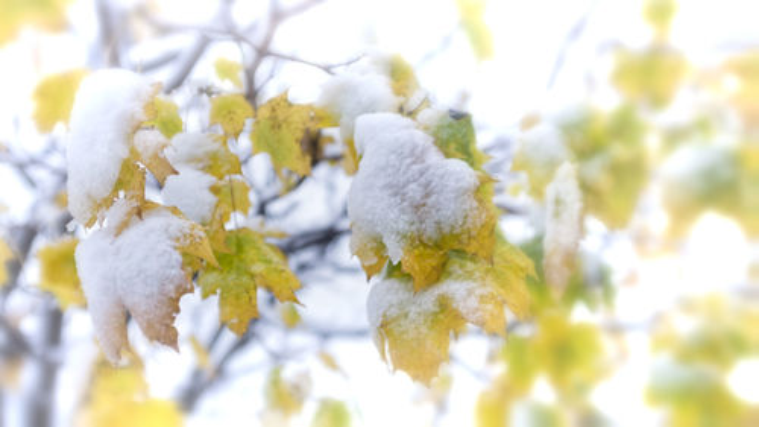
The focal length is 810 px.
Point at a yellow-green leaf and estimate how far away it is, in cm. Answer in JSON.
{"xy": [246, 277], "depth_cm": 58.5}
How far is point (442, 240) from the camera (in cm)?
48.8
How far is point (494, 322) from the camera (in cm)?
48.3
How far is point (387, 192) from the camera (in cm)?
49.5
